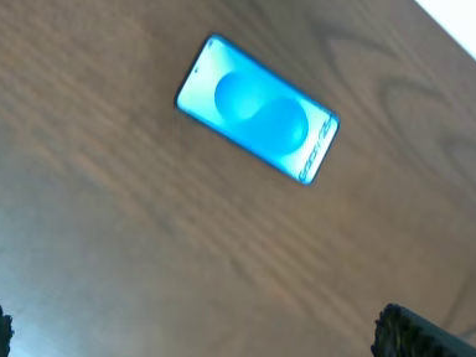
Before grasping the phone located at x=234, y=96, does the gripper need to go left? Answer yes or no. no
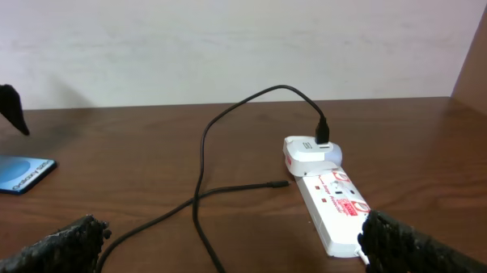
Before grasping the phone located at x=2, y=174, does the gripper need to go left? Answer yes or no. yes
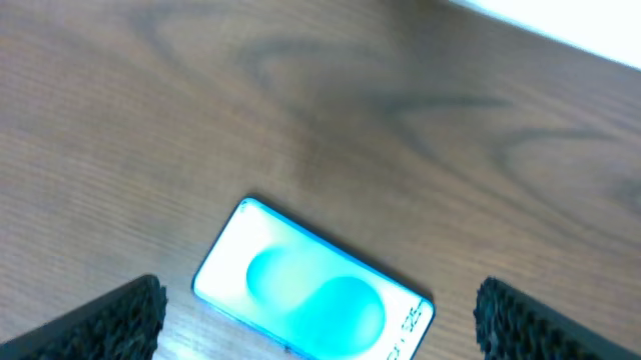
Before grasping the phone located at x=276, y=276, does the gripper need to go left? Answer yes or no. yes
